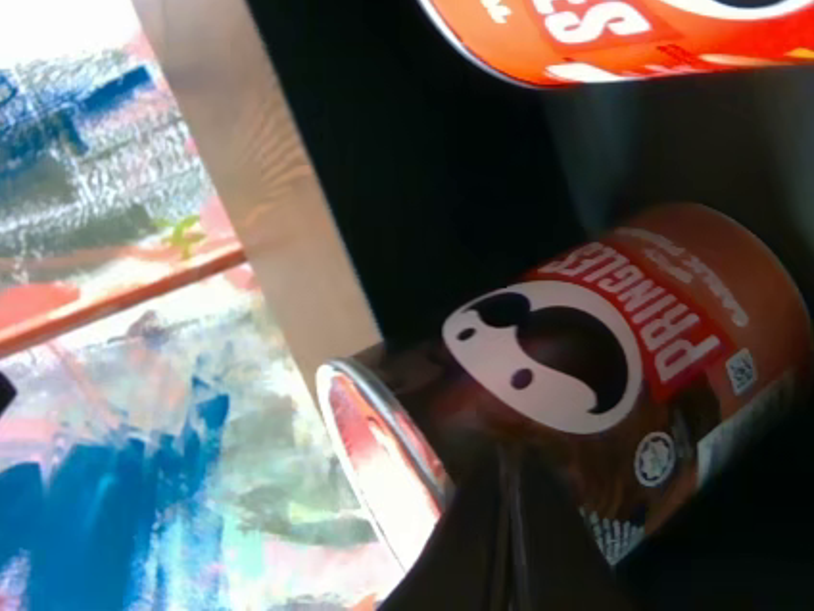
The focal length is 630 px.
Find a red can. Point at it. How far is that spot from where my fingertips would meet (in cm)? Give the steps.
Where the fingertips would meet: at (499, 491), depth ≈ 9.5 cm
Red can: at (624, 364), depth ≈ 11.1 cm
Forward = object depth - fingertip depth = 11.1 - 9.5 = 1.6 cm
Right of the fingertips ≈ 2.2 cm
Down from the fingertips ≈ -1.7 cm
Straight-line distance = sqrt(forward^2 + right^2 + down^2) = sqrt(1.6^2 + 2.2^2 + (-1.7)^2) = 3.2 cm
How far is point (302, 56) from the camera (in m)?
0.151
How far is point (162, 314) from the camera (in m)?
0.989
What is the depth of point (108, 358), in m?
0.952
